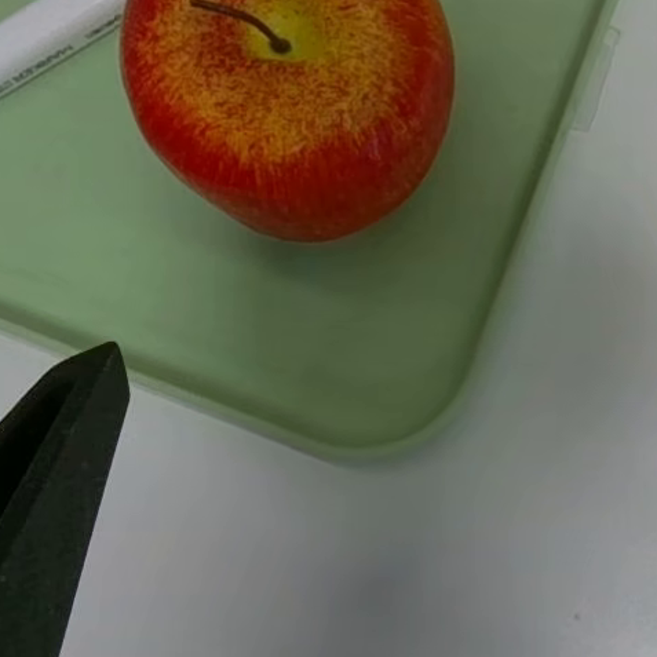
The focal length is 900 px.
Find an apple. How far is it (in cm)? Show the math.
Pixel: (284, 26)
Edge pixels: (123, 78), (453, 78)
Size in pixels = 453 − 123 = 330 px
True size ≈ 7.5 cm
Distance = focal length × true size ÷ size in pixels = 900 × 7.5 ÷ 330 = 20.5 cm
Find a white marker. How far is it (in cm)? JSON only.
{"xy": [69, 15], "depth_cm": 26.2}
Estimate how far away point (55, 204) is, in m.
0.275
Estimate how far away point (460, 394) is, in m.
0.251
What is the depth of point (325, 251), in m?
0.259
